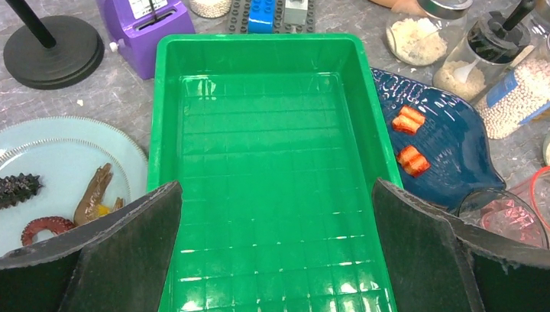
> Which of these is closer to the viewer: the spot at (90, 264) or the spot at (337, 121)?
The spot at (90, 264) is in front.
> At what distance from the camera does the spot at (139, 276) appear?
105 millimetres or so.
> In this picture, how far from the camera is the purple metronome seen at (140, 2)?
I'd estimate 364 millimetres.
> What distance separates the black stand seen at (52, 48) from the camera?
About 414 millimetres from the camera.
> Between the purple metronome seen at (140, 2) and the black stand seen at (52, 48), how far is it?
Just about 144 millimetres.
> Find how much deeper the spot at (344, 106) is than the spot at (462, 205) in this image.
It's 136 millimetres deeper.
